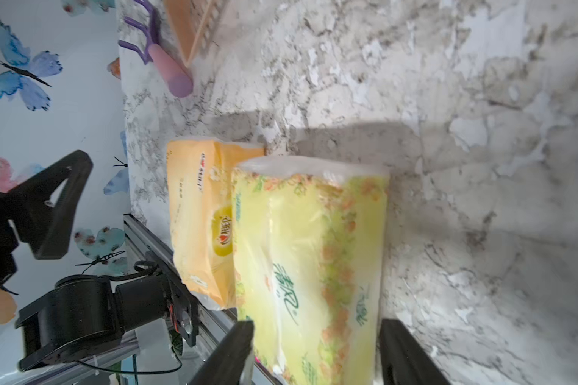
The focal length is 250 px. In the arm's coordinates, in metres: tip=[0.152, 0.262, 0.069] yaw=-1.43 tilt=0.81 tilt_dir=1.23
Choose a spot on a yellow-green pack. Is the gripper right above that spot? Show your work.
Yellow-green pack: pixel (311, 257)
Going straight down, the gripper lands at: (350, 309)
Gap right in the picture: about -0.015 m
Gap up in the picture: about 0.021 m
Picture right, in the arm's axes = (cos(yaw), sin(yaw)) = (cos(-1.43), sin(-1.43)) = (0.140, -0.990)
Picture up, in the arm's axes = (-sin(yaw), cos(yaw)) = (0.990, 0.140)
Move = gap right * picture right + gap up * picture up = -0.015 * (0.140, -0.990) + 0.021 * (0.990, 0.140) = (0.019, 0.018) m
New position = tip + move = (0.152, 0.262) + (0.019, 0.018) = (0.171, 0.280) m
Distance to move = sqrt(0.019^2 + 0.018^2) = 0.026 m
Lined up (within 0.02 m)? 0.026 >= 0.02, so no
